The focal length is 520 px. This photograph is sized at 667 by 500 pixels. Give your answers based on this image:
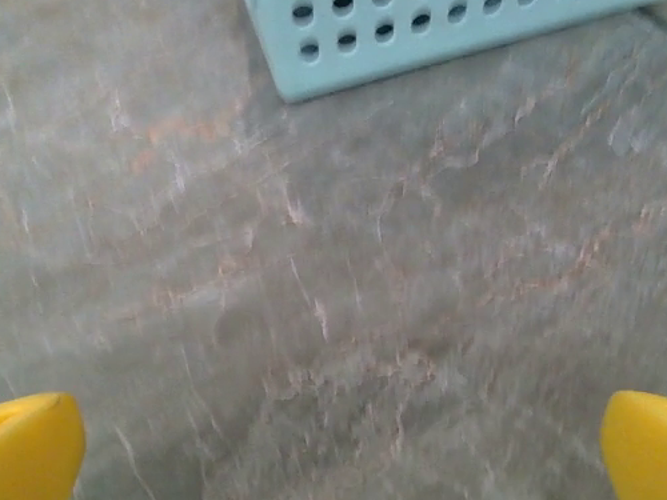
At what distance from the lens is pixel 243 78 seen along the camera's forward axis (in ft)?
0.75

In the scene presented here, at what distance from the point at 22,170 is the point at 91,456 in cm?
13.4

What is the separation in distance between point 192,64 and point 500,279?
6.89 inches

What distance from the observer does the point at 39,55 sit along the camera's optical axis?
10.66 inches

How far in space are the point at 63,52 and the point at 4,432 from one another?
9.87 inches

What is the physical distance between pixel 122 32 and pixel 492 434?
26.2 centimetres

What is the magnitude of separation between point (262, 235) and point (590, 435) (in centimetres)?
11.1

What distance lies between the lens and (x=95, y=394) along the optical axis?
0.15 m

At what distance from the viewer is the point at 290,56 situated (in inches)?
7.45

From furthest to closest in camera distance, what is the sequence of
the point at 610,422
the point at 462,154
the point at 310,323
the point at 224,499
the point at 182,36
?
the point at 182,36, the point at 462,154, the point at 310,323, the point at 224,499, the point at 610,422

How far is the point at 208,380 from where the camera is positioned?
0.488 ft

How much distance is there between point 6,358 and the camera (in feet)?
0.54

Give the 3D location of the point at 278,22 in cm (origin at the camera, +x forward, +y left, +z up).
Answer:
(17.6, 1.9, 7.9)

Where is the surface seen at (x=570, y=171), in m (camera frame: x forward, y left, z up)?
(0.171, -0.079, 0.026)

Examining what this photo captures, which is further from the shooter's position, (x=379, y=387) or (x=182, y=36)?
(x=182, y=36)

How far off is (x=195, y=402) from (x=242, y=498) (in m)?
0.03

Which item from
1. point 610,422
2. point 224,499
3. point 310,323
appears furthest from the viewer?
point 310,323

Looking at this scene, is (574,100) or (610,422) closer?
(610,422)

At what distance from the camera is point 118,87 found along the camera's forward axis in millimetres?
241

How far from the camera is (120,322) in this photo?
0.17 m

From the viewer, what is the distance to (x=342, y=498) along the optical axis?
12.6 centimetres

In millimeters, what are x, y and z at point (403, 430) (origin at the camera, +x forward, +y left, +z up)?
(133, -18, -45)

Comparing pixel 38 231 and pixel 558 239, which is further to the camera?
pixel 38 231
